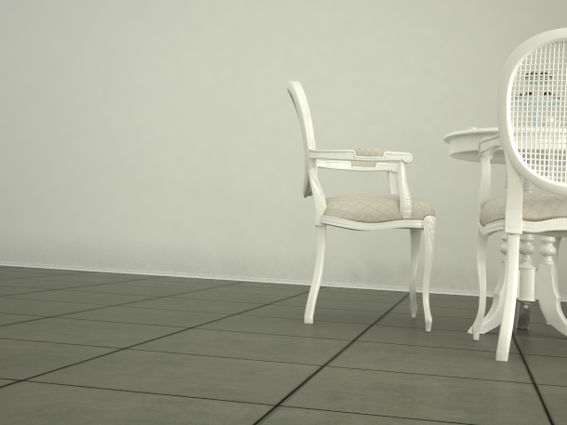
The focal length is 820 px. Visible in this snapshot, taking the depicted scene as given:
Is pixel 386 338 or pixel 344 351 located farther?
pixel 386 338

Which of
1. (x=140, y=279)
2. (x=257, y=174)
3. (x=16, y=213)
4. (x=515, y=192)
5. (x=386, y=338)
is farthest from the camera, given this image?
(x=16, y=213)

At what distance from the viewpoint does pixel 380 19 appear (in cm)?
599

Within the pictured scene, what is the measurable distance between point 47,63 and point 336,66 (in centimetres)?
236

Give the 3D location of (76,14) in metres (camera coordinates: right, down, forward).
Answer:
(-1.66, -1.59, 6.54)

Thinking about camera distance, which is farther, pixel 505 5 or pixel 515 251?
pixel 505 5

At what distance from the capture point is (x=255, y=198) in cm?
616

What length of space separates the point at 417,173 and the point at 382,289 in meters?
0.87

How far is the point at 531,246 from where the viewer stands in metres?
3.54

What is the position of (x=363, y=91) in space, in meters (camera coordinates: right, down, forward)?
(0.59, -0.89, 6.00)

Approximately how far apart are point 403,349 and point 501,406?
909mm

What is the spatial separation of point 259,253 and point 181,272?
0.63 metres

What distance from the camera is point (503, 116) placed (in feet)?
8.66

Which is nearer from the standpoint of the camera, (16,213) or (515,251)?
(515,251)

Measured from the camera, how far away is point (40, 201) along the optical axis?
655cm

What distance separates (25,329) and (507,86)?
5.93 feet

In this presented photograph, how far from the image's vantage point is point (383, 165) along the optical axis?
3929 mm

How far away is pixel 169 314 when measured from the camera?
3.54m

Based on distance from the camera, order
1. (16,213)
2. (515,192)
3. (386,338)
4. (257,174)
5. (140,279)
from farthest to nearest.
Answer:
(16,213), (257,174), (140,279), (386,338), (515,192)

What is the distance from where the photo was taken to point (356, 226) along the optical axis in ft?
11.2

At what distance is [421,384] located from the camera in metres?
2.16

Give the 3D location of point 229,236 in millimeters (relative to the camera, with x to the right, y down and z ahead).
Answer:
(-408, 181, 6187)

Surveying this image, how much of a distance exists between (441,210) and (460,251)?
319mm
